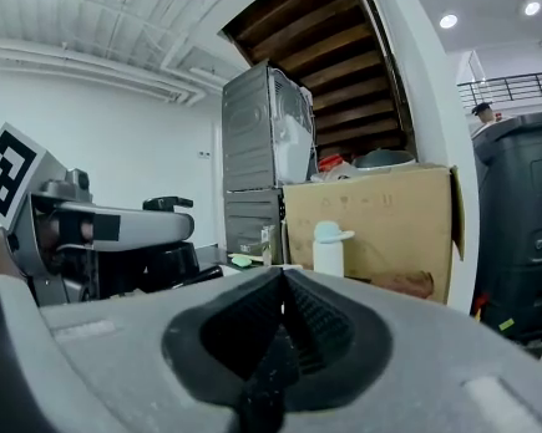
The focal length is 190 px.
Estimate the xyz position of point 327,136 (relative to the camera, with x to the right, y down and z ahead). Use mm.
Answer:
(776, -1086, 2350)

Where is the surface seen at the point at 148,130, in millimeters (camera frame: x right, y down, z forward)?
(-1673, -1090, 2116)

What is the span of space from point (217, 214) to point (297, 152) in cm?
219.5

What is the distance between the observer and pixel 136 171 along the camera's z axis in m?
2.093

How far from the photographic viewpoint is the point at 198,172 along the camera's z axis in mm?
2719

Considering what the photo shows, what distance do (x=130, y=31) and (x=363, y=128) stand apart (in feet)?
9.801

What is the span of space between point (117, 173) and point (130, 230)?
2.580 m

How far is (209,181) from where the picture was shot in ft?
9.379

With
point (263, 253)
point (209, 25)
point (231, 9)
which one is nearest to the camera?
point (263, 253)

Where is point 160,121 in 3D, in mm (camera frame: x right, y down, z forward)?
(-1581, -1261, 2201)

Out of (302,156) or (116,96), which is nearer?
(302,156)

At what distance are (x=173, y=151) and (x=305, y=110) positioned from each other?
6.654 feet

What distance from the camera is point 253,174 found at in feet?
3.718

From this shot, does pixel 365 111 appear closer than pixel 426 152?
No

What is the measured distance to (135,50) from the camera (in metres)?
1.418

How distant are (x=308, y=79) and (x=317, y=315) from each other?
7.224 ft

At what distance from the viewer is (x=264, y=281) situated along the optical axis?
0.096m

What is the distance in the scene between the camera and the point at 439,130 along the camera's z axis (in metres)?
0.511

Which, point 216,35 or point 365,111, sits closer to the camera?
point 216,35

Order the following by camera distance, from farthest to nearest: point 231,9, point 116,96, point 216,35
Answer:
point 116,96
point 216,35
point 231,9

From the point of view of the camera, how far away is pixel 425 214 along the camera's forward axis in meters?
0.410

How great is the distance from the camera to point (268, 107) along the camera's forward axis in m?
0.987

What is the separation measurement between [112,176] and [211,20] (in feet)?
6.696
